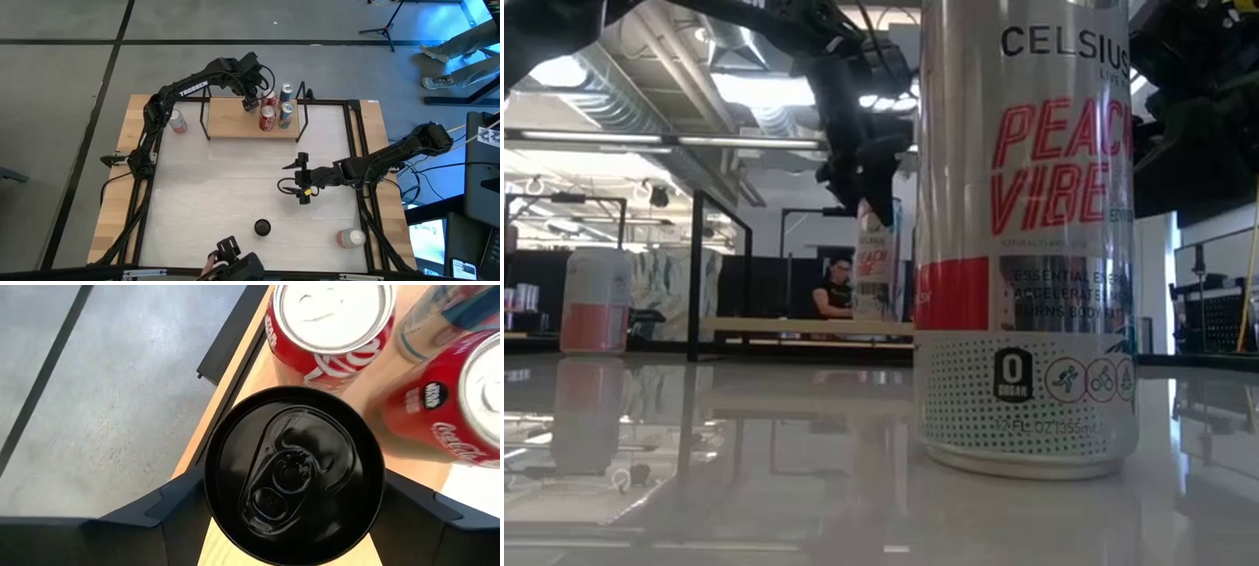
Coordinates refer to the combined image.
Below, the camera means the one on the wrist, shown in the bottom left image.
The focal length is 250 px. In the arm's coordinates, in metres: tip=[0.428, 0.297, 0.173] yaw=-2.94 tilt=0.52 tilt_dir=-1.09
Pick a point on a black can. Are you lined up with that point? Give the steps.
Black can: pixel (295, 475)
Going straight down, the gripper lands at: (275, 472)
Offset right in the picture ~ 0.008 m
Offset up in the picture ~ -0.001 m
Picture right, in the arm's axes = (cos(yaw), sin(yaw)) = (cos(-2.94), sin(-2.94)) = (-0.980, -0.200)
Picture up, in the arm's axes = (-sin(yaw), cos(yaw)) = (0.200, -0.980)
Move = offset right * picture right + offset up * picture up = 0.008 * (-0.980, -0.200) + (-0.001) * (0.200, -0.980) = (-0.008, -0.001) m
Target = tip + move = (0.428, 0.297) + (-0.008, -0.001) = (0.420, 0.296) m
Distance to move = sqrt((-0.008)**2 + (-0.001)**2) = 0.008 m
Lined up (within 0.02 m)? 0.008 < 0.02, so yes
